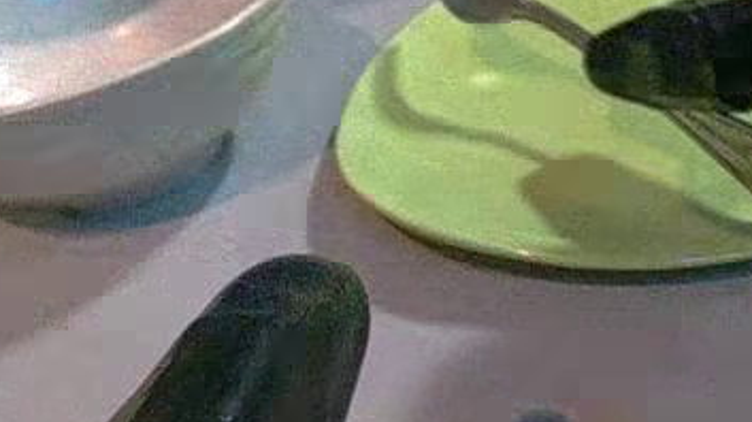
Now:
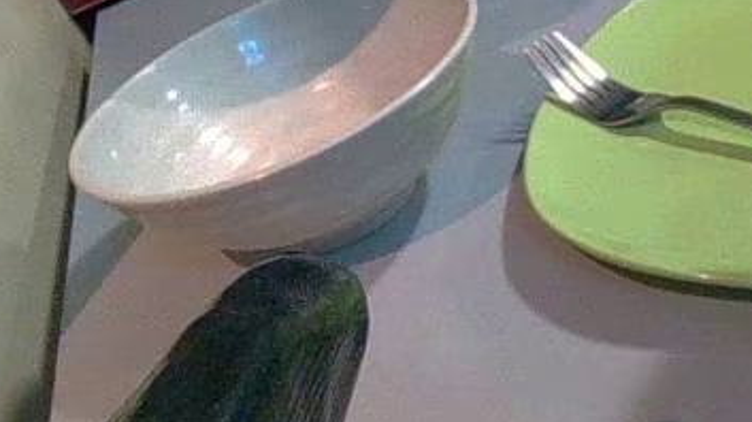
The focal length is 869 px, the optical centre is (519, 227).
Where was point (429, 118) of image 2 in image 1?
[234, 67]
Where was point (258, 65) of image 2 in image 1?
out of view
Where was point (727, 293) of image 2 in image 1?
[540, 276]
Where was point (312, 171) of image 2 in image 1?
[88, 110]
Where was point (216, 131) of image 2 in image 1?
out of view
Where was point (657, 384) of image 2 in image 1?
[458, 366]
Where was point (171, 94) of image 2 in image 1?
out of view
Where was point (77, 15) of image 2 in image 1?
out of view
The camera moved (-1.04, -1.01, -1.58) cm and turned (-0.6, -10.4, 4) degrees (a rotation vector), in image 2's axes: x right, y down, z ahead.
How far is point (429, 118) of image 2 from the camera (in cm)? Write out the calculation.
Match in image 1: (234, 67)
Lens distortion: small
Corrected for the turn = (234, 67) rotated by (0.6, 10.4, -4) degrees = (390, 79)
Parallax in x = 390 - 429 = -39 px
Pixels from centre = 390 - 519 = -129 px
Depth = (focal length * move right - pixels from centre * move ahead) / parallax = (869 * (-1.04) - (-129) * (-1.58)) / (-39) = (-903.76 - 203.82) / (-39) = -1107.58 / (-39) = 28.4 cm
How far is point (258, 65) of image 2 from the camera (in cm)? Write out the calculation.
Match in image 1: out of view, so can't triangulate
Estimated depth: about 37.9 cm
